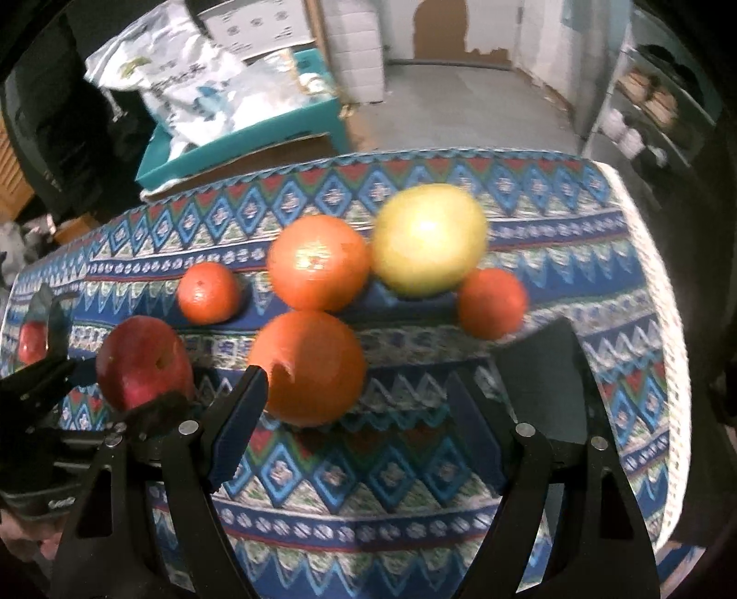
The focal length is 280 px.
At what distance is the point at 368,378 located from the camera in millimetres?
183

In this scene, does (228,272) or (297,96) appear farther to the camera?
(297,96)

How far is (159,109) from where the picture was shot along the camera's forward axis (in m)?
0.324

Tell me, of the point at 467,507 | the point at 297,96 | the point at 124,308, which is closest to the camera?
the point at 467,507

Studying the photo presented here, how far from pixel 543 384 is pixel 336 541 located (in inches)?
6.67

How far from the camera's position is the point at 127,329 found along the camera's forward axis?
0.132m

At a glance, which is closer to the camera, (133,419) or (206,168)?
(133,419)

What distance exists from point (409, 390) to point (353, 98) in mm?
1076

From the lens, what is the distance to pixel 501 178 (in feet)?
0.676

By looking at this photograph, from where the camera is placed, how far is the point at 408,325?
0.193m

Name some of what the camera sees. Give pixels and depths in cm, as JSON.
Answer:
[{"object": "small orange", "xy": [491, 304], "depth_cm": 15.1}, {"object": "blue patterned cloth", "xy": [369, 498], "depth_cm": 14.8}, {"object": "yellow-green pear", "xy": [429, 240], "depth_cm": 15.0}]

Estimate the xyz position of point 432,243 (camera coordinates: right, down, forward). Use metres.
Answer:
(0.042, -0.030, 0.150)

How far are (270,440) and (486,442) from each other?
15.2 cm

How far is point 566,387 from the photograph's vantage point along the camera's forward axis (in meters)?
0.146

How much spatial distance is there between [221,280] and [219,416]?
0.406 feet

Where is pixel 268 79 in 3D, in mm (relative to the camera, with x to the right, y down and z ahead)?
(-134, -333, 322)

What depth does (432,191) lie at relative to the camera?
0.512 feet

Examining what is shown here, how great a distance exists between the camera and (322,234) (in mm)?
160
